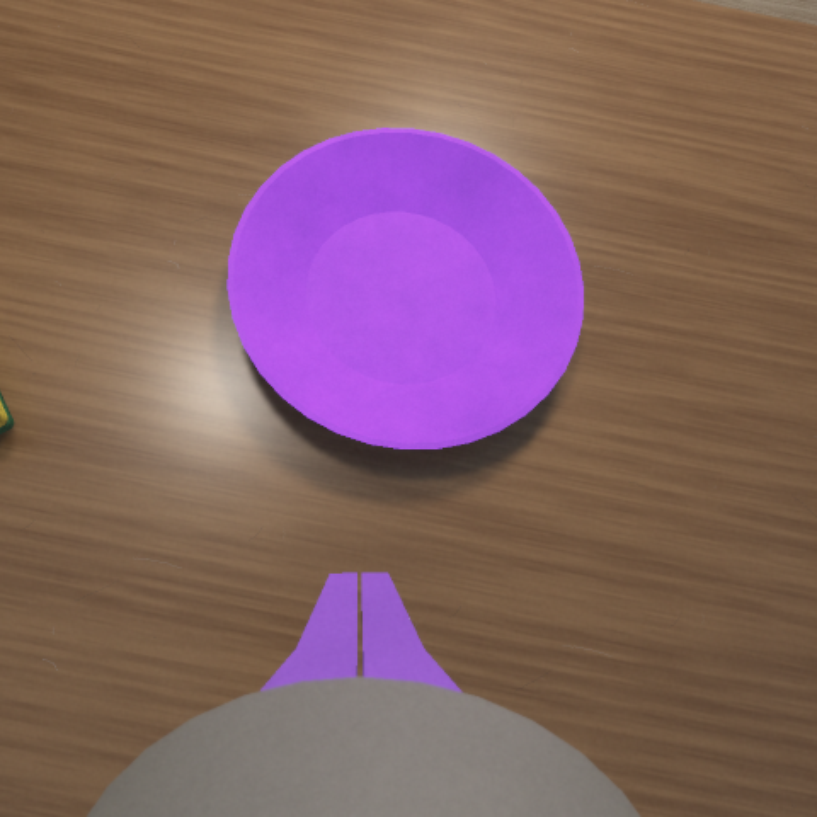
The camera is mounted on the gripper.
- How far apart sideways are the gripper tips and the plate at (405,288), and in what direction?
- 0.025 m to the right
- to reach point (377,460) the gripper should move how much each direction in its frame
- 0.009 m to the right; 0.000 m up; 0.155 m forward
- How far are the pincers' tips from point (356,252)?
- 0.222 m
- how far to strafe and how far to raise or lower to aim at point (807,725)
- 0.200 m to the right; 0.112 m down
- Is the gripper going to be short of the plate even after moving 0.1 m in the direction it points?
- Yes
